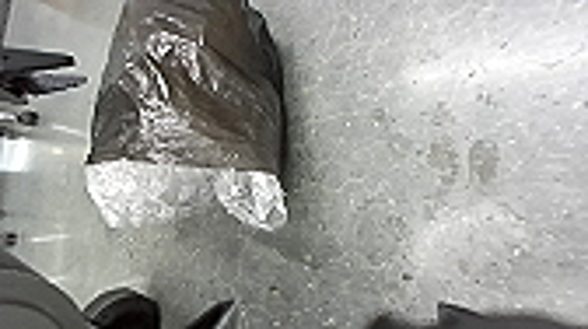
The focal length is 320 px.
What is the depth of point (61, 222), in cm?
101.7
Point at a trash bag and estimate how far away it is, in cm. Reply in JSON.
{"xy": [183, 155], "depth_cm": 34.9}
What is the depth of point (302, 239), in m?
0.450
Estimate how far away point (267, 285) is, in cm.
47.6
